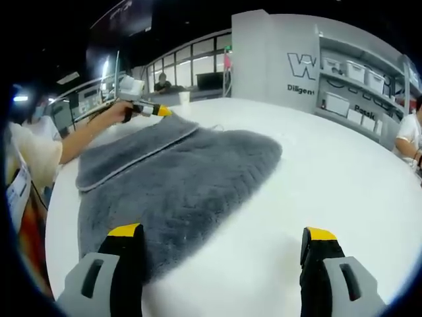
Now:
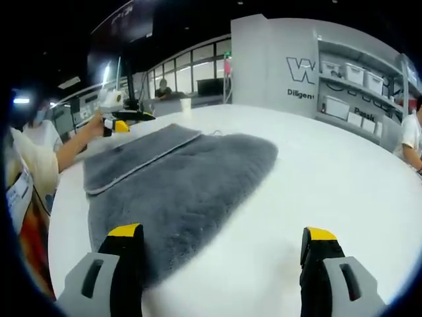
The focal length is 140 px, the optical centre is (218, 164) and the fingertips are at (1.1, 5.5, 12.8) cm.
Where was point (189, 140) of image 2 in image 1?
[186, 135]
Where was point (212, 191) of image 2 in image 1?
[207, 193]
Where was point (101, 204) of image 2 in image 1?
[91, 202]
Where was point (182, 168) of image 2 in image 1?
[176, 165]
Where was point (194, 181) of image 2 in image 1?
[187, 181]
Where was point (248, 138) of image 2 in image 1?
[249, 134]
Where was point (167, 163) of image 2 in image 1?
[161, 159]
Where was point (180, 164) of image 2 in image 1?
[174, 160]
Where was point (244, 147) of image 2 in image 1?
[245, 144]
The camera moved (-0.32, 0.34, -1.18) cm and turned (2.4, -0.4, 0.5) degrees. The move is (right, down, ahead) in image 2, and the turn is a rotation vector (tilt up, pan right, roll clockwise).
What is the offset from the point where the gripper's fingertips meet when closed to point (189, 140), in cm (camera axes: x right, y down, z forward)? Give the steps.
Same point in image 1: (186, 135)
Lens distortion: small
With the camera's turn undone = (186, 135) rotated by (-2.4, 0.4, -0.5) degrees = (187, 141)
Disparity in x = 187 - 189 = -2 px, too small to triangulate
Depth by eye ≈ 33.0 cm
Right of the camera ≈ -6.9 cm
Down from the camera ≈ -5.9 cm
From the fingertips = (right, down, depth) - fingertips = (-6.9, -5.9, 33.0) - (1.1, 5.5, 12.8) = (-8.0, -11.4, 20.2) cm
Between the fingers? no
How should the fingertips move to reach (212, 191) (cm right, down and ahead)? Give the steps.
Same point in image 1: (207, 193)
Lens distortion: small
With the camera's turn undone = (207, 193) rotated by (-2.4, 0.4, -0.5) degrees = (208, 199)
Disparity in y = 199 - 191 = 8 px, too small to triangulate
Depth by eye ≈ 18.6 cm
Right of the camera = (x - centre x) × depth / focal length = (212 - 218) × 18.6 / 140 = -0.8 cm
Down from the camera = (y - centre y) × depth / focal length = (191 - 164) × 18.6 / 140 = 3.6 cm
From the fingertips = (right, down, depth) - fingertips = (-0.8, 3.6, 18.6) - (1.1, 5.5, 12.8) = (-1.9, -1.9, 5.8) cm
Between the fingers? no
